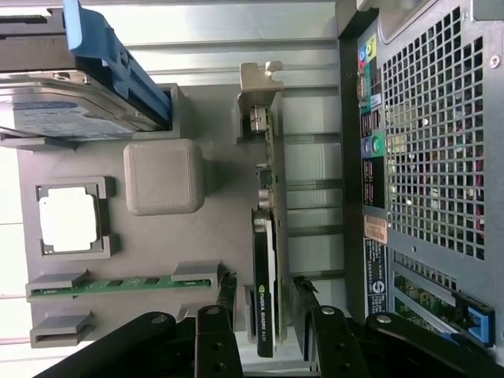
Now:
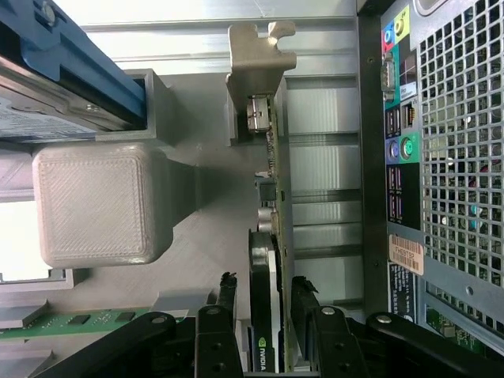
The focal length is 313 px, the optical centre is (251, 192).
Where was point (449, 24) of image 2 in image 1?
[400, 52]
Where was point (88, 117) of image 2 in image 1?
[132, 121]
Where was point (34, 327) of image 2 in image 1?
[80, 288]
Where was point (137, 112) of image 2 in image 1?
[165, 117]
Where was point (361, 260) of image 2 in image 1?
[343, 237]
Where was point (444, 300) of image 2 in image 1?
[409, 267]
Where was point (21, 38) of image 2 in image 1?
[115, 75]
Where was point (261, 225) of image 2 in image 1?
[261, 203]
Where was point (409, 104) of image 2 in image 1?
[377, 110]
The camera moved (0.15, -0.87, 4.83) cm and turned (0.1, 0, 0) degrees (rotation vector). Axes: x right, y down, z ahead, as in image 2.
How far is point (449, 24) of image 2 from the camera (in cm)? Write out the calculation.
In image 1: (400, 52)
Lens distortion: small
Without the rotation = (400, 52) rotated by (-0.1, 0, 0) degrees = (400, 53)
Disparity in x = 400 − 449 = -49 px
Pixels from centre = 400 − 251 = 149 px
Depth = (focal length × move right − pixels from centre × move ahead) / disparity = (313 × 0.15 − 149 × 4.83) / (-49) = (46.95 − 719.67) / (-49) = -672.72 / (-49) = 13.7 cm
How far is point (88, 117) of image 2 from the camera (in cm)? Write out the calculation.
In image 1: (132, 121)
Lens distortion: small
Without the rotation = (132, 121) rotated by (-0.1, 0, 0) degrees = (132, 122)
Disparity in x = 132 − 88 = 44 px
Pixels from centre = 132 − 251 = -119 px
Depth = (focal length × move right − pixels from centre × move ahead) / disparity = (313 × 0.15 − (-119) × 4.83) / 44 = (46.95 − (-574.77)) / 44 = 621.72 / 44 = 14.1 cm
